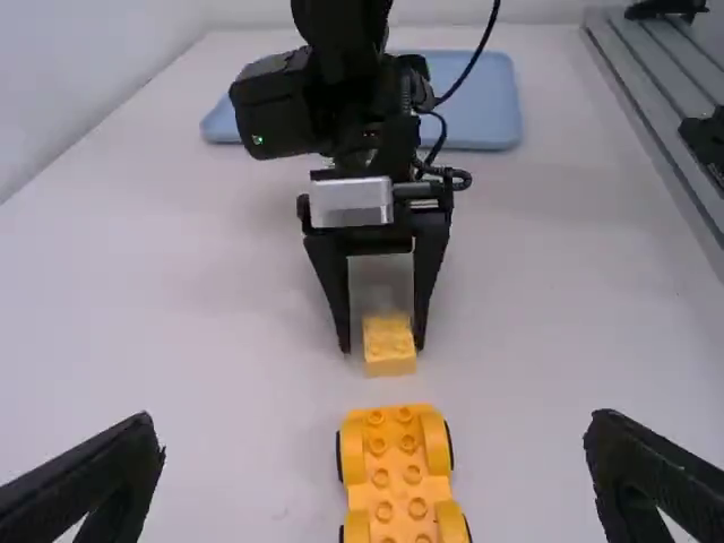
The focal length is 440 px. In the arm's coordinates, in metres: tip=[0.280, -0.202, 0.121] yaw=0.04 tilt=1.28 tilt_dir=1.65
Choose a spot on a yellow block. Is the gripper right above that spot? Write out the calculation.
Yellow block: pixel (390, 353)
Where the gripper would land: below the picture
Offset right in the picture ≈ -0.005 m
Offset up in the picture ≈ 0.128 m
Picture right, in the arm's axes = (cos(yaw), sin(yaw)) = (cos(0.04), sin(0.04)) = (0.999, 0.040)
Picture up, in the arm's axes = (-sin(yaw), cos(yaw)) = (-0.040, 0.999)
Move = offset right × picture right + offset up × picture up = -0.005 × (0.999, 0.040) + 0.128 × (-0.040, 0.999) = (-0.010, 0.128) m
Target = tip + move = (0.280, -0.202) + (-0.010, 0.128) = (0.270, -0.074) m
Distance to move = √((-0.010)² + 0.128²) = 0.128 m
Lined up (within 0.02 m)? 0.128 ≥ 0.02, so no
